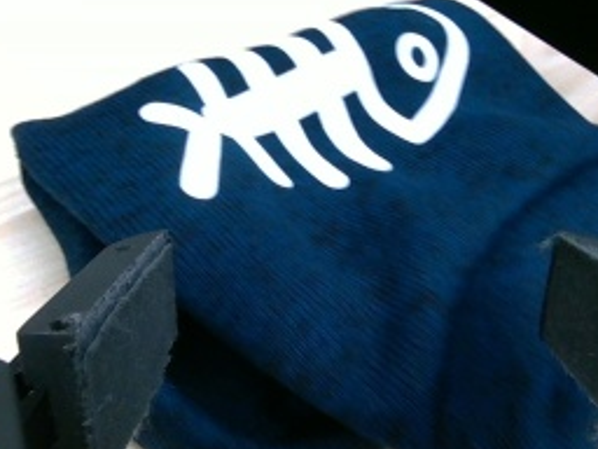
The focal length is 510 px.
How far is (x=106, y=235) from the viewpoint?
130mm

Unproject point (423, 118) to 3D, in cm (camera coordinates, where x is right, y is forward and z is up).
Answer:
(4.9, 19.6, 4.1)

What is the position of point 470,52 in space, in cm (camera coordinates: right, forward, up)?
(7.5, 21.9, 7.5)

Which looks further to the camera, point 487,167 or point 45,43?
point 45,43

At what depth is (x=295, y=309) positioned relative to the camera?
0.122 m

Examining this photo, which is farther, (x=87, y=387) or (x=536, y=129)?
(x=536, y=129)

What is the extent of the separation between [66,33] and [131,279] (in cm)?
22.2

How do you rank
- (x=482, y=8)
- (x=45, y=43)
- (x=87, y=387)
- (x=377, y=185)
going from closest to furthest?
(x=87, y=387)
(x=377, y=185)
(x=45, y=43)
(x=482, y=8)

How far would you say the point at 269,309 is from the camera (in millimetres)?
121

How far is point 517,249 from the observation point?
13.9cm

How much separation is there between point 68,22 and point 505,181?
0.731ft

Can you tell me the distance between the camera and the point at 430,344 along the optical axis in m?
0.117

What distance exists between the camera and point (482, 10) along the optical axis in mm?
373

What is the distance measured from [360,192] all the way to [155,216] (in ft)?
0.221

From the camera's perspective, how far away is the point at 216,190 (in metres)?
0.140

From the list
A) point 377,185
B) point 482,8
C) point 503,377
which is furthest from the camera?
point 482,8

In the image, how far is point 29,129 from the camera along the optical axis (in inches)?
5.94

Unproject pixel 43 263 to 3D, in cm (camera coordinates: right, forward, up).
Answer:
(-8.4, 17.0, -1.3)

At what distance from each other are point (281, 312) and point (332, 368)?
1.8cm

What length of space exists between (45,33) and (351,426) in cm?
23.3

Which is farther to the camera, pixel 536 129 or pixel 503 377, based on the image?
pixel 536 129

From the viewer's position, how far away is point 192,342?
0.132 metres

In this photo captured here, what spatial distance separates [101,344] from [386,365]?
0.235 feet
